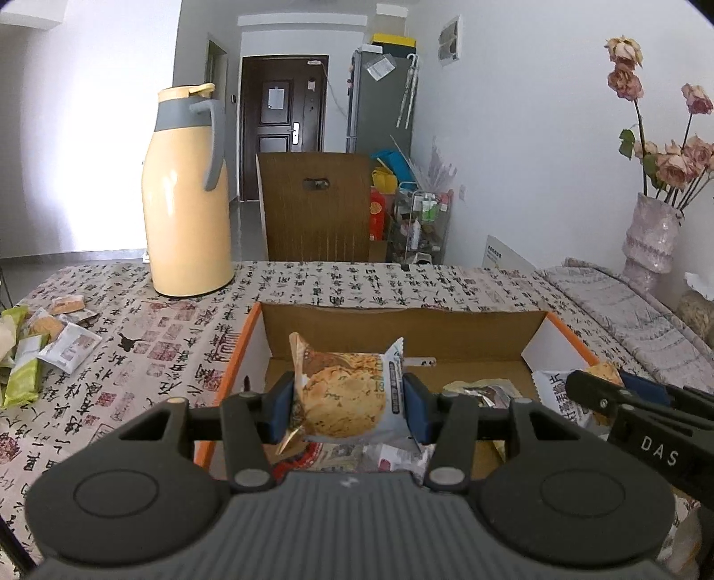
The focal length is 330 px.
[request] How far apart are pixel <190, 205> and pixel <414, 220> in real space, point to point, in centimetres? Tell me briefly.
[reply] roughly 175.2 centimetres
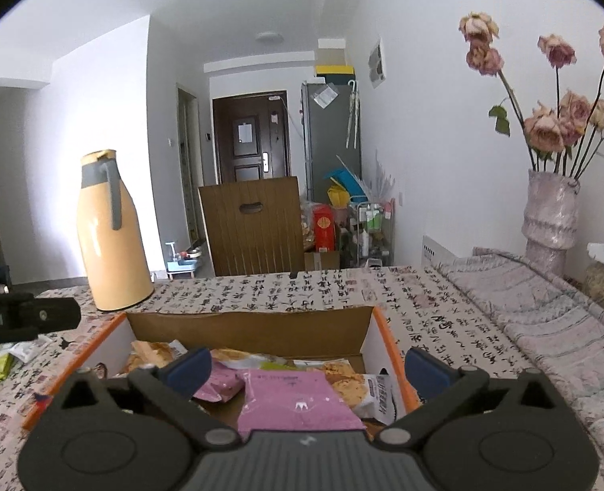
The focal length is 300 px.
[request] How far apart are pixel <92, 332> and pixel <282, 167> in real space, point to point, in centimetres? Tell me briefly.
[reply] roughly 453.1 centimetres
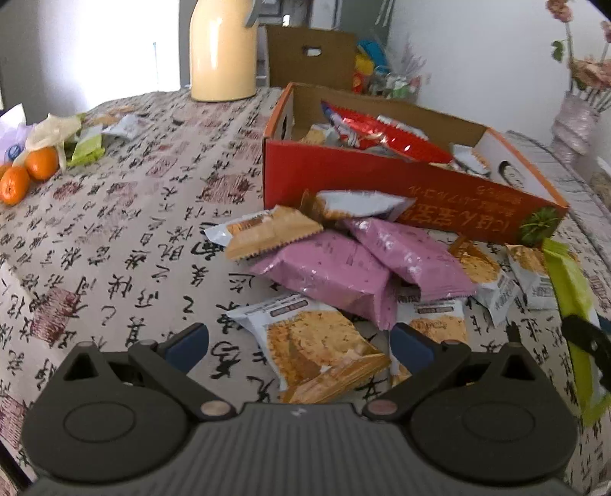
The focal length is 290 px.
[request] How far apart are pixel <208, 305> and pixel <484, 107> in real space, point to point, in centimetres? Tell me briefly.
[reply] roughly 144.8 centimetres
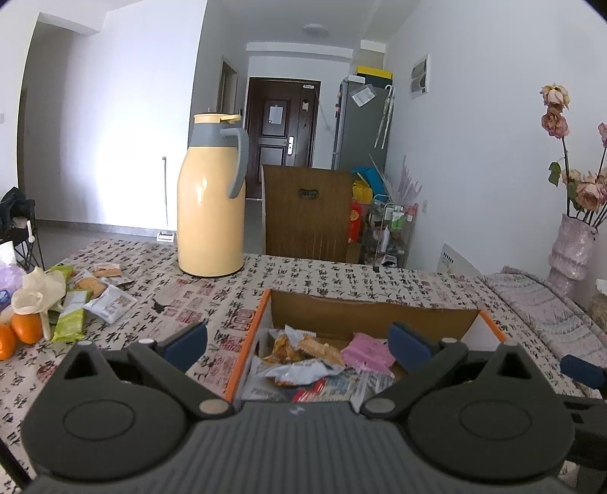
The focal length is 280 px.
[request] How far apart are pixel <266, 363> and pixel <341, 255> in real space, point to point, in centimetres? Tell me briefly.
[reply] roughly 101.4 centimetres
